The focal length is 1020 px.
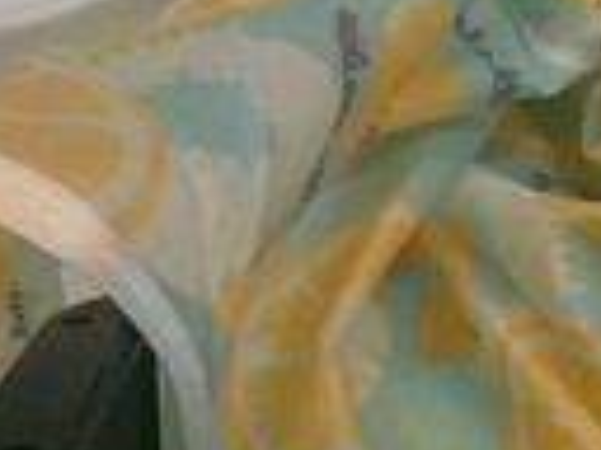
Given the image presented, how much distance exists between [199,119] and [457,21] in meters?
0.066

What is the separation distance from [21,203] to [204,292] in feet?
0.067

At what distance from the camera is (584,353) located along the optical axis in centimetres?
13.4

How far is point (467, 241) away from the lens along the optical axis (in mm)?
155

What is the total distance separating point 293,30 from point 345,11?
11 millimetres

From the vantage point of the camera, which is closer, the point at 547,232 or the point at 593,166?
the point at 547,232

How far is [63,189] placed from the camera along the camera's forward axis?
3.77 inches

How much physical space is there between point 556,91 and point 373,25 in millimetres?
40

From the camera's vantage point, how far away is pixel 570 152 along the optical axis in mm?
174

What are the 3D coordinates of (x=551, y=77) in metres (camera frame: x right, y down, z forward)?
(0.041, -0.024, 0.168)

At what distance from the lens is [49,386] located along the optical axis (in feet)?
0.268

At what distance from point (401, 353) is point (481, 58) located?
0.050m

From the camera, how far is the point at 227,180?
11.1cm

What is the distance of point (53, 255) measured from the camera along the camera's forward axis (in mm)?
94

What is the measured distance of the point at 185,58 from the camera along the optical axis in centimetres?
12.2

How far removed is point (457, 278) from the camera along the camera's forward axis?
0.153m

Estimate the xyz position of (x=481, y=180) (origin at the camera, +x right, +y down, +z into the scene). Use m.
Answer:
(0.028, -0.007, 0.159)

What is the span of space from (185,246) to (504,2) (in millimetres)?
89

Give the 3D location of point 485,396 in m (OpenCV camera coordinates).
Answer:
(0.027, 0.025, 0.145)
